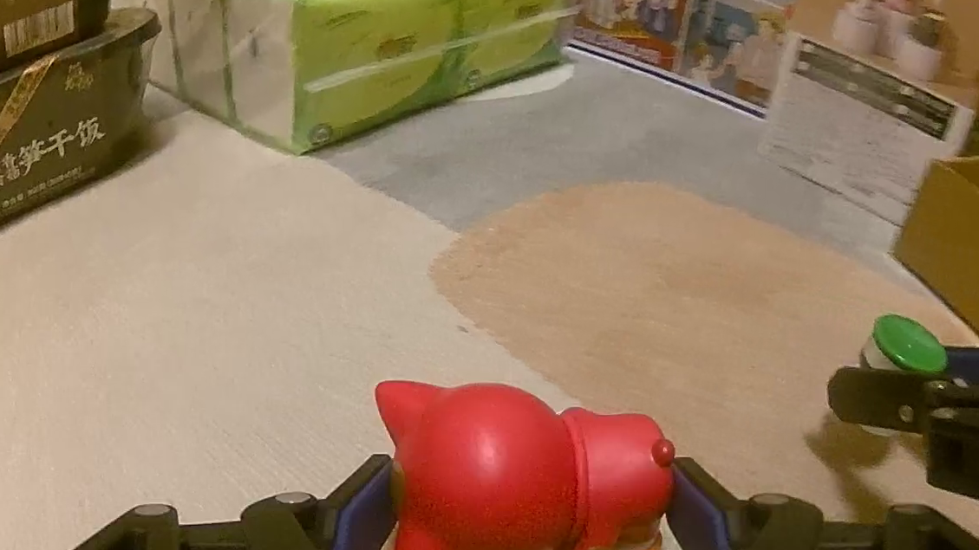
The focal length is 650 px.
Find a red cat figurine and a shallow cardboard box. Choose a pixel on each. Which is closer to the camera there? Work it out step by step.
Red cat figurine: pixel (500, 483), depth: about 12.0 cm
Shallow cardboard box: pixel (973, 241), depth: about 28.3 cm
Comparison: 12.0 < 28.3
Closer to the camera: red cat figurine
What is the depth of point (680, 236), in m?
0.324
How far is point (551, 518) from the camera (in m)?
0.123
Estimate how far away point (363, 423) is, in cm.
21.1
